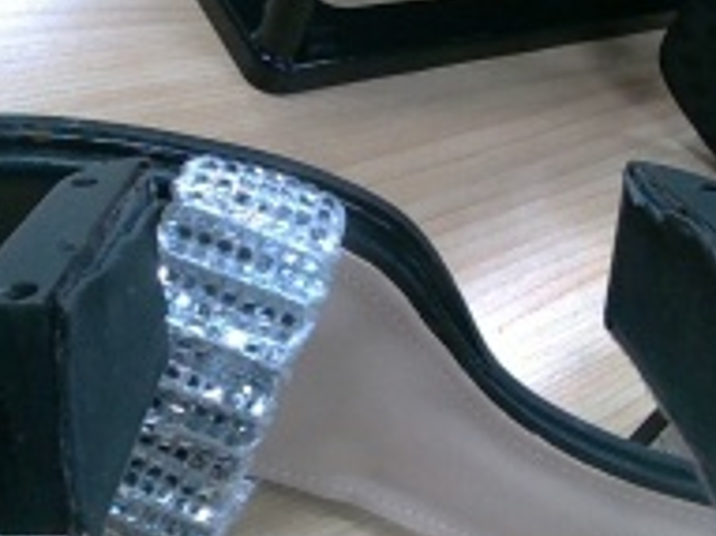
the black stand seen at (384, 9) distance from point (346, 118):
5.8 centimetres.
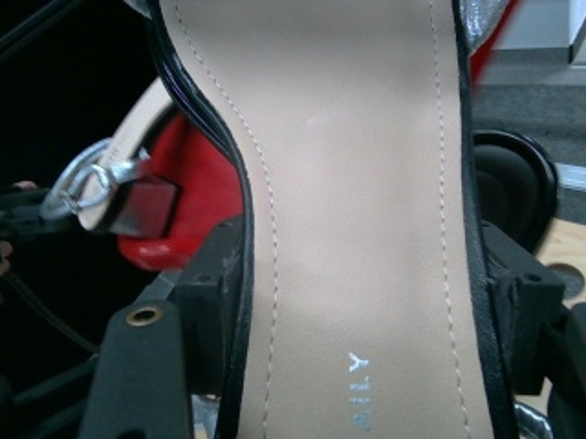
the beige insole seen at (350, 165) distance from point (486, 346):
4.4 centimetres.
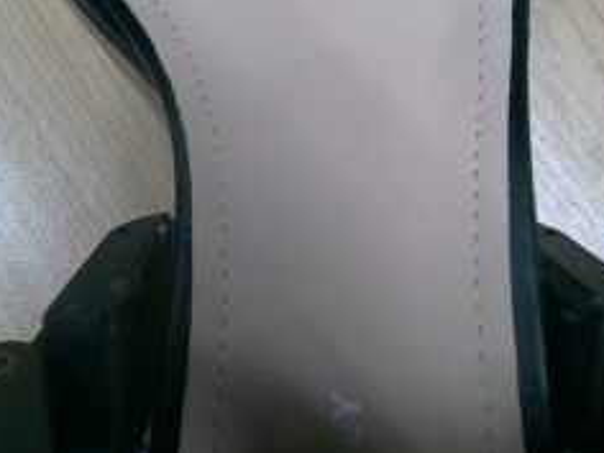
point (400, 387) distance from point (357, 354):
0.7 centimetres.
